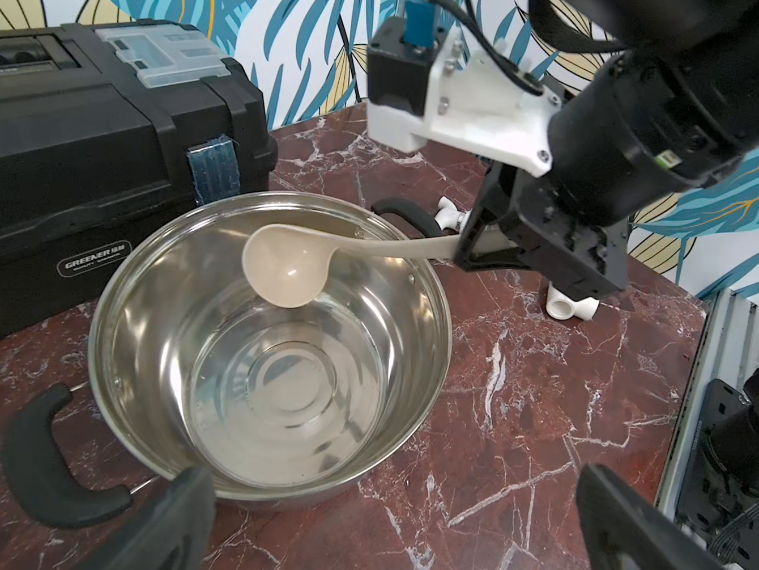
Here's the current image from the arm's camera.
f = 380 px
(1) Teleop check — nudging the hand 50 cm forward, would it still be short of the black-and-grey toolbox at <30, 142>?
Solution: no
(2) Teleop check — nudging the hand 14 cm forward, would it still be short of the shiny steel pot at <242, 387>?
Solution: yes
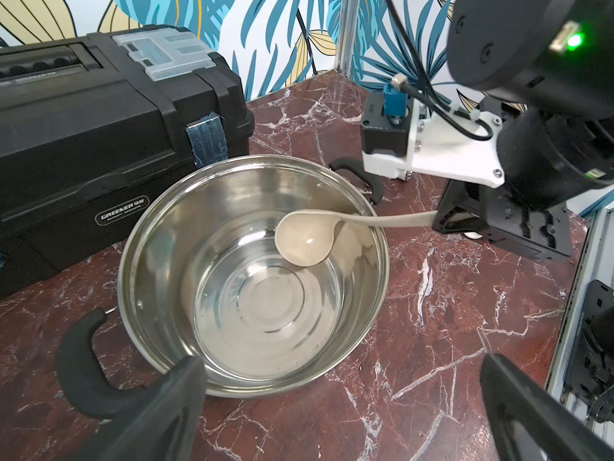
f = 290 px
(3) Teleop check — nudging the hand 10 cm forward, would it still be short of the black handle at <92, 395>?
Solution: no
(4) Teleop check — nudging the hand 40 cm forward, would it still be short of the spoon?
Solution: no
